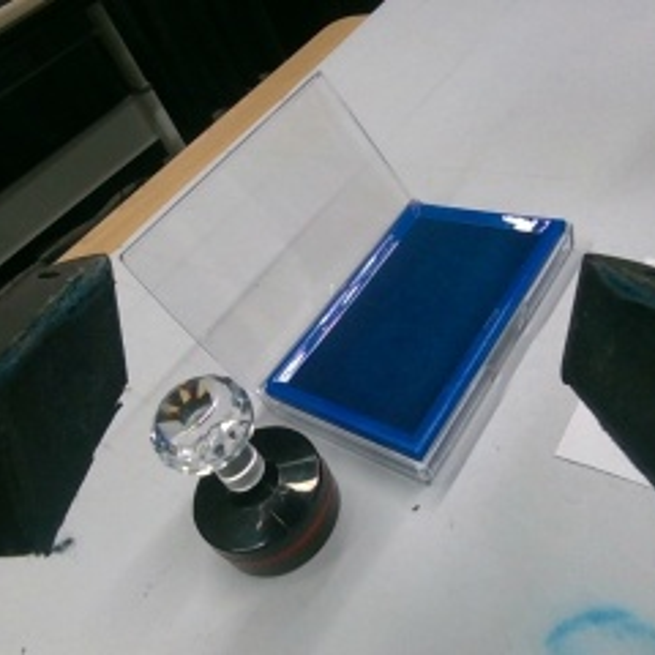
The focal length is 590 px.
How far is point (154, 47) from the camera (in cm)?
168.0
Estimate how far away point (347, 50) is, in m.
0.538
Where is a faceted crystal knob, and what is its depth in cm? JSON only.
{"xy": [203, 424], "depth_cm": 17.9}
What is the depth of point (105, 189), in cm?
173.2
